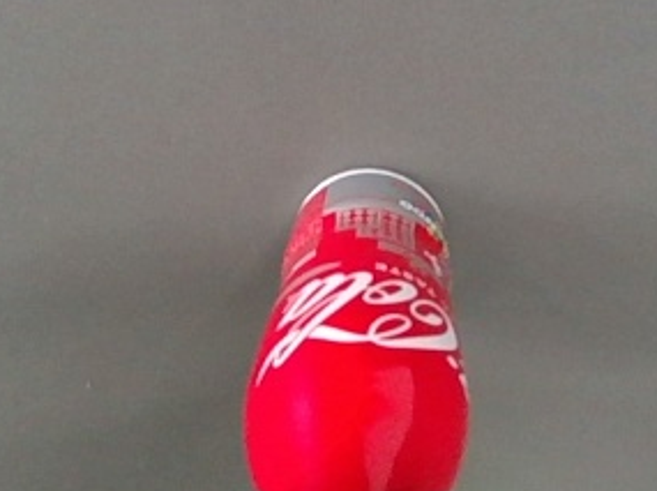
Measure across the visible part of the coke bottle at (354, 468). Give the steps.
Actual size ~ 4.2 cm
Opposite edges: (247, 455), (455, 481)
Size in pixels = sqrt((455 - 247)**2 + (481 - 455)**2) = 210 px
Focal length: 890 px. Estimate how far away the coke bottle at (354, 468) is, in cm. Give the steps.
Depth = focal length * actual size / size in pixels = 890 * 4.2 / 210 = 17.8 cm
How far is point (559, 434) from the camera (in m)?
0.332
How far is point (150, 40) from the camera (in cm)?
27.2
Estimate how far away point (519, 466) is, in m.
0.337
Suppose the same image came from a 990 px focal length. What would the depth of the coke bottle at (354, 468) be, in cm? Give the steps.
Depth = focal length * actual size / size in pixels = 990 * 4.2 / 210 = 19.8 cm
